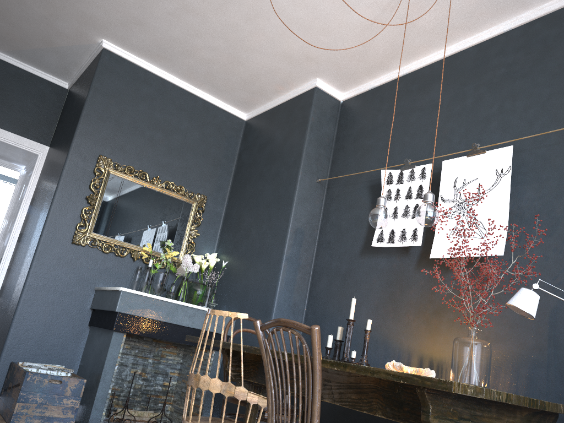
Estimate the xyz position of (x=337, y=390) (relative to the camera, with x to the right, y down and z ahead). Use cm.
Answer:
(22, 69, 196)

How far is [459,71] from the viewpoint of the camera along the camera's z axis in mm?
3339

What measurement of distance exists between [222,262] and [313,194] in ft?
3.65

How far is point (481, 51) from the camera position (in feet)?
10.6

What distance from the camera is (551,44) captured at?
9.33ft

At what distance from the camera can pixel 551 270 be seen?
2.44 m

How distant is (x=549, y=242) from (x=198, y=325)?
8.21 ft

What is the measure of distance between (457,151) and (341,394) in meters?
1.87

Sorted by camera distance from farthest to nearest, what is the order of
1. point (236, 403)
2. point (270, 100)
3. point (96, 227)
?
point (270, 100), point (96, 227), point (236, 403)

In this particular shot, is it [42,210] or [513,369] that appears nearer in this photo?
[513,369]

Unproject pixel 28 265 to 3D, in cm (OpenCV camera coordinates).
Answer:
(-195, 36, 375)

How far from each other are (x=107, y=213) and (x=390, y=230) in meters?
2.31

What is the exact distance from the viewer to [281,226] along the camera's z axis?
3.90m

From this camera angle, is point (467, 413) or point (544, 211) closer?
point (467, 413)

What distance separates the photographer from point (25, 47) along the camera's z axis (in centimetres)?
454

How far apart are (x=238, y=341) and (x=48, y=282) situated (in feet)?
5.01

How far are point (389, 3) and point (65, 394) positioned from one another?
3.30 meters

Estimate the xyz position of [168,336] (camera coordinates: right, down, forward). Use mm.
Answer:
(-848, 876, 3657)

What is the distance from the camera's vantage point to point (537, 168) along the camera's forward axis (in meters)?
2.67

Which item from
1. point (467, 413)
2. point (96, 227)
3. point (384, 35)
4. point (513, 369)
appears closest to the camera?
point (467, 413)

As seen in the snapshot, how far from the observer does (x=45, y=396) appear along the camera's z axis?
3.11 metres

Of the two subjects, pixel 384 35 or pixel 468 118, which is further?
pixel 384 35

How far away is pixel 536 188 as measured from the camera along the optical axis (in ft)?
8.66
